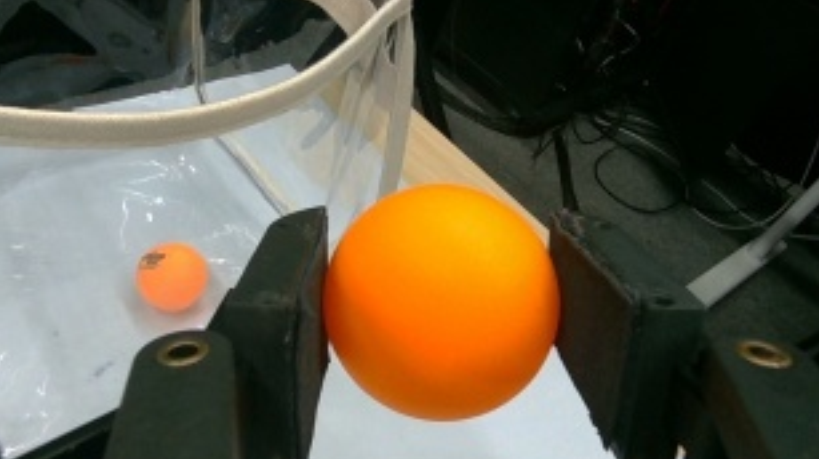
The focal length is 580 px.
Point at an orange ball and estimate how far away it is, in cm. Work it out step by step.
Position in the image: (169, 268)
Opposite edges: (137, 277), (206, 277)
Apparent span = 206 − 137 = 69 px
True span ≈ 3.8 cm
Distance = focal length × true span ÷ apparent span = 580 × 3.8 ÷ 69 = 31.9 cm
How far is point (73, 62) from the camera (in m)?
0.391
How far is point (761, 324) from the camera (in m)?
1.376
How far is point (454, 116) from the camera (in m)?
1.731
